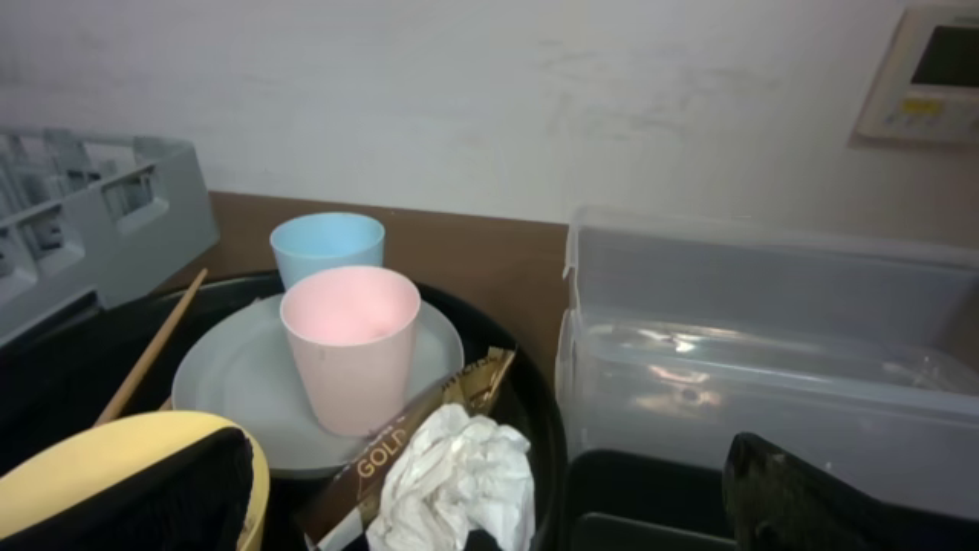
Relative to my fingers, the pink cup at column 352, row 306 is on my left.
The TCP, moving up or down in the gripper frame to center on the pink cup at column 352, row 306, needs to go 0.077 m down.
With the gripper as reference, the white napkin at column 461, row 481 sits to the left.
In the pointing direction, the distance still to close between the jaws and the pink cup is 0.202 m.
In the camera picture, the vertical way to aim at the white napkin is down.
